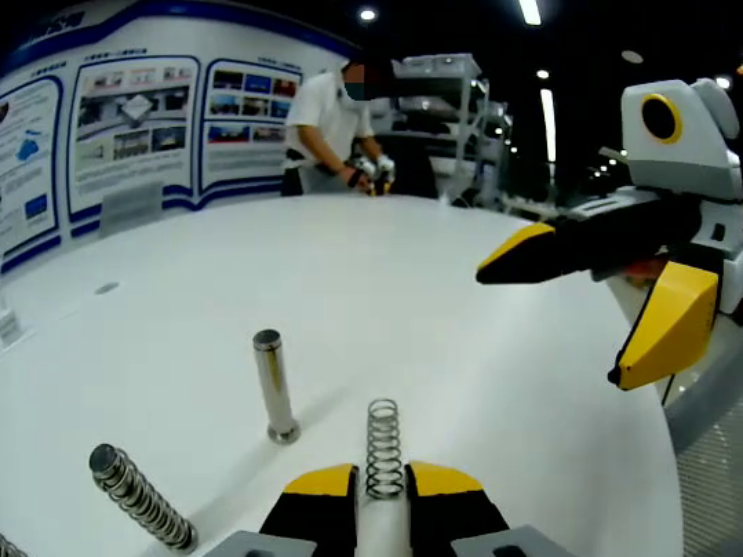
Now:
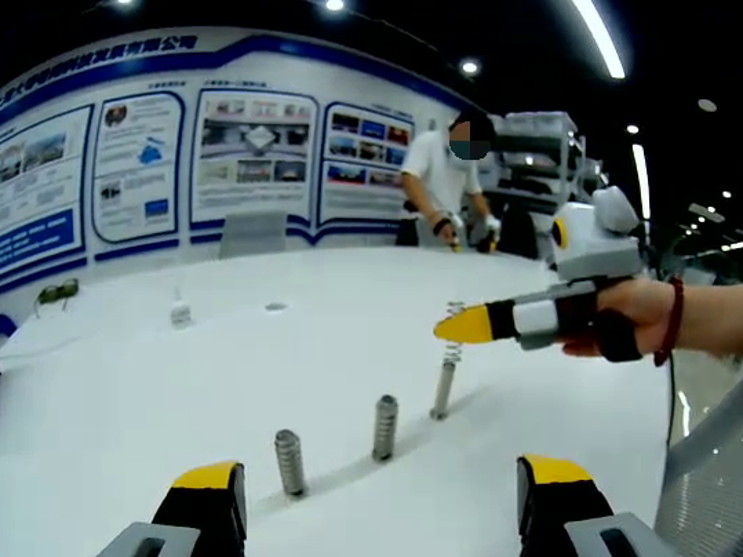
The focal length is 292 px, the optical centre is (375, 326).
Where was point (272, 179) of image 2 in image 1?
[150, 150]
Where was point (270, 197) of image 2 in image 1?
[149, 170]
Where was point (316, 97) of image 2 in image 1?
[198, 56]
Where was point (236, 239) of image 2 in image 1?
[112, 222]
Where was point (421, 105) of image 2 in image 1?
[312, 56]
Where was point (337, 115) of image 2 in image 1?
[219, 72]
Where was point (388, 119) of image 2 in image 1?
[274, 71]
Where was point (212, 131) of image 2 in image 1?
[89, 109]
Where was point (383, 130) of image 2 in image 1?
[269, 83]
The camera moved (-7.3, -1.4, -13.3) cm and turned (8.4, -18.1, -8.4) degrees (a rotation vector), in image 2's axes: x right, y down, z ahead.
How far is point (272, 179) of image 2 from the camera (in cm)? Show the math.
Same point in image 1: (150, 150)
Lens distortion: too large to triangulate
Depth by eye: about 191.1 cm
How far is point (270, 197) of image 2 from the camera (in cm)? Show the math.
Same point in image 1: (149, 170)
Lens distortion: too large to triangulate
Depth by eye: about 196.7 cm
